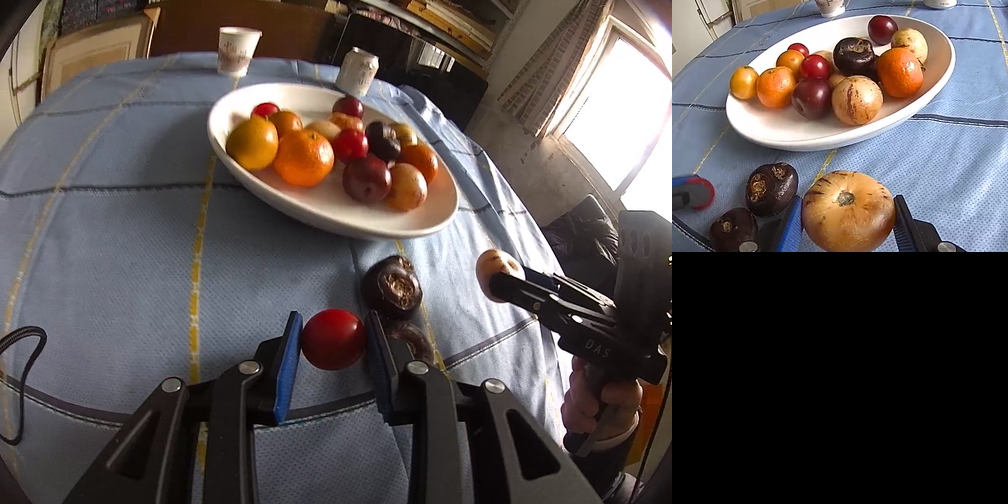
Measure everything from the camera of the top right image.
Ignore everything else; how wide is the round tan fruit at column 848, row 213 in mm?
Roughly 44 millimeters
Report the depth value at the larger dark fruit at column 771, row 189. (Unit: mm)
Roughly 175 millimeters
